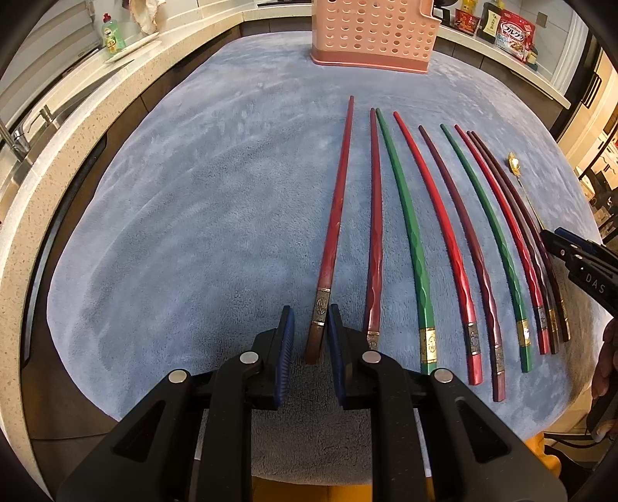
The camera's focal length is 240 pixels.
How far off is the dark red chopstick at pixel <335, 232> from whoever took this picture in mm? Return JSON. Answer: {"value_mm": 144}
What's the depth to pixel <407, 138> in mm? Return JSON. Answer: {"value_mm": 182}
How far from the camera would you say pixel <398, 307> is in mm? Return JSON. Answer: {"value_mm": 125}
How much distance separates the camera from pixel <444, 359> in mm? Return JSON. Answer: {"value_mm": 111}
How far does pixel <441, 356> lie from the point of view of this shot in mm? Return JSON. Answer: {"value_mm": 112}
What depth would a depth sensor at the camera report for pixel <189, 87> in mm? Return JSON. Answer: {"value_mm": 243}
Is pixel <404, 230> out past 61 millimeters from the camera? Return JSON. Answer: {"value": true}
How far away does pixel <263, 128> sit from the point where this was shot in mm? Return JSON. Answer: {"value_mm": 187}
